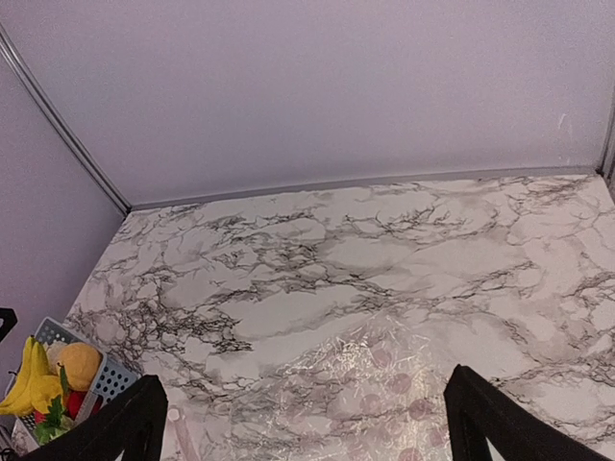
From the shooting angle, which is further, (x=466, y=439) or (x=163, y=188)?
(x=163, y=188)

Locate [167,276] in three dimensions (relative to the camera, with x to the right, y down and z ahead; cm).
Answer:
(-26.1, 9.4, 61.3)

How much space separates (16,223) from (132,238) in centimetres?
31.8

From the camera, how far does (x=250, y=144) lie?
63.5 centimetres

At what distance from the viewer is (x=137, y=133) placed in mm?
690

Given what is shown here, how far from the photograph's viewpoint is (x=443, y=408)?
0.991 feet

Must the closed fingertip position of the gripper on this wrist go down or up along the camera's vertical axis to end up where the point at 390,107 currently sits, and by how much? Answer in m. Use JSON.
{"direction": "up", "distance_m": 0.246}

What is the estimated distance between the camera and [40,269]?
0.67 m

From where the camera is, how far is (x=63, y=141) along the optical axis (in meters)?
0.74

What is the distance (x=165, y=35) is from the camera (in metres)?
0.48

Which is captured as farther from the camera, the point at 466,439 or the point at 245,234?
the point at 245,234

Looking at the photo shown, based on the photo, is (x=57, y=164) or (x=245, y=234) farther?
(x=57, y=164)

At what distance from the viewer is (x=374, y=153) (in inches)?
22.56

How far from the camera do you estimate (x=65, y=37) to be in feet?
1.69

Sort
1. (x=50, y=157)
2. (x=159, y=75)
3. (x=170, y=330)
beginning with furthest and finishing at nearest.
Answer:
(x=50, y=157) → (x=159, y=75) → (x=170, y=330)

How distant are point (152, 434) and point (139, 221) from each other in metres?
0.82

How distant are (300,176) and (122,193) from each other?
0.58m

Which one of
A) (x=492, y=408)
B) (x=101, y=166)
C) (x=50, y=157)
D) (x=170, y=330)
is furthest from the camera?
(x=101, y=166)

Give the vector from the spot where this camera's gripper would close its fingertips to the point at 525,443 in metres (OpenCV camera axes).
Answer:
(0.048, -0.003, -0.043)

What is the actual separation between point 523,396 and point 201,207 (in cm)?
69.6

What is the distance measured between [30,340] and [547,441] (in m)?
0.66

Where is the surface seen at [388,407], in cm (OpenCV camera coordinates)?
(9.9, 20.2, 32.6)

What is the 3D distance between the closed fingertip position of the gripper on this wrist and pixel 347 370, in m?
0.31

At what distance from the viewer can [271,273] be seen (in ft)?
1.73

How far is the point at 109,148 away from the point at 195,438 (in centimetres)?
71.8

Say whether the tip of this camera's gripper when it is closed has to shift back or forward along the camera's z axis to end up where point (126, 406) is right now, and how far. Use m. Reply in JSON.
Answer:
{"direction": "back", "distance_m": 0.024}

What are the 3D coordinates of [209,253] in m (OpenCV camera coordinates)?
(-0.172, 0.048, 0.614)
